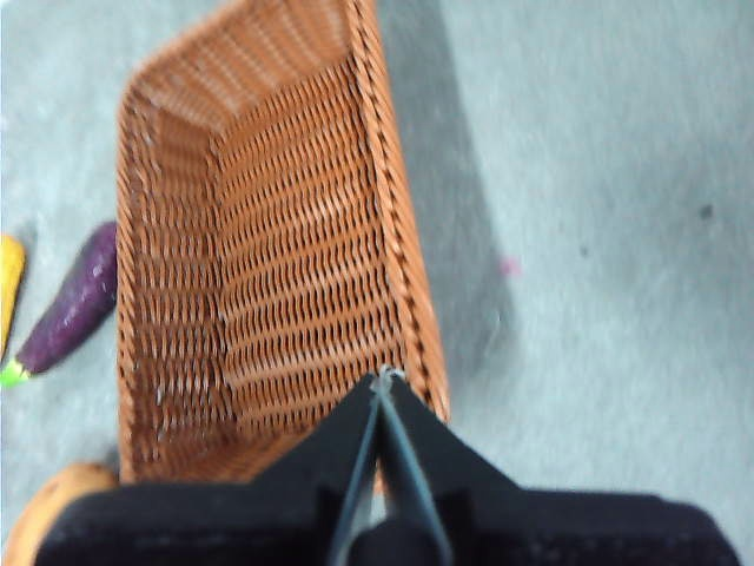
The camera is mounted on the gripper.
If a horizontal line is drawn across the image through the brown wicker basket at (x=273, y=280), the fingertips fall below it.
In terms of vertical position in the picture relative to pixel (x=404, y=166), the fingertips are further down.
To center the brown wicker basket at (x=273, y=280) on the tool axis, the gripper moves 68mm to the left and 44mm down.
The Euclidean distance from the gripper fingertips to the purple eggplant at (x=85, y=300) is 331mm.
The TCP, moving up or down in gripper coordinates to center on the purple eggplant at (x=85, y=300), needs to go 79mm down.
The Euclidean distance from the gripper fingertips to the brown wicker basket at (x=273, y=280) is 204mm.
